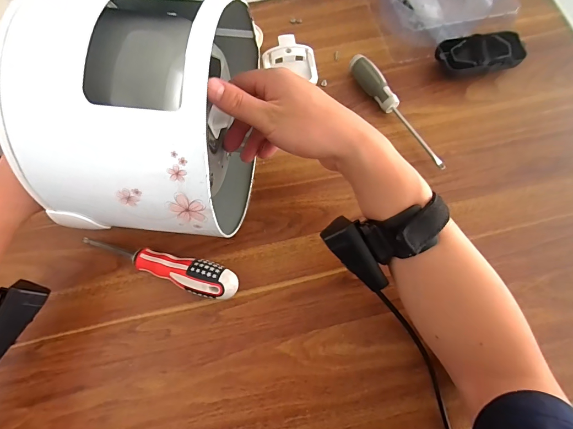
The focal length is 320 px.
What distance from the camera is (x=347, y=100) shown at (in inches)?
17.12

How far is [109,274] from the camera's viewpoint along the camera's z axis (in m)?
0.361

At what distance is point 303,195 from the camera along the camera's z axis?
387mm

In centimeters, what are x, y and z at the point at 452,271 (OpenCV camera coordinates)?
(13.2, 4.5, 25.5)

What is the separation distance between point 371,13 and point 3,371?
2.125 ft

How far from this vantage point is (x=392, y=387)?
0.324 meters

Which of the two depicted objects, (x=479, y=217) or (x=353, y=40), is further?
(x=353, y=40)

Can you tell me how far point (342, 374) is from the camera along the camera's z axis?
1.070ft

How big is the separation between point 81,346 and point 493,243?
1.534 ft

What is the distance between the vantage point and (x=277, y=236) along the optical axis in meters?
0.372

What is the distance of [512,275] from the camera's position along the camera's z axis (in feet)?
1.181

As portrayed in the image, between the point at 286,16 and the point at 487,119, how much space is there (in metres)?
0.320

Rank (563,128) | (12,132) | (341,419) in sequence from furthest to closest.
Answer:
(563,128)
(341,419)
(12,132)

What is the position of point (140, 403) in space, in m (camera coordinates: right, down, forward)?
(-0.146, 0.189, 0.321)

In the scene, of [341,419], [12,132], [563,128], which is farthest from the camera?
[563,128]

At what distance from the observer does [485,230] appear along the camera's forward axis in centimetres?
37.4

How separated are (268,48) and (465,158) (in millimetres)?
301

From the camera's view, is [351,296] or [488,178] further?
[488,178]

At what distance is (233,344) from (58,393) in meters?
0.182

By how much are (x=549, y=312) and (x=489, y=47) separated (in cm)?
34.4

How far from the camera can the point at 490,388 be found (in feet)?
0.816

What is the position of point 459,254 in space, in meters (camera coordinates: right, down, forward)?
(0.138, 0.032, 0.255)
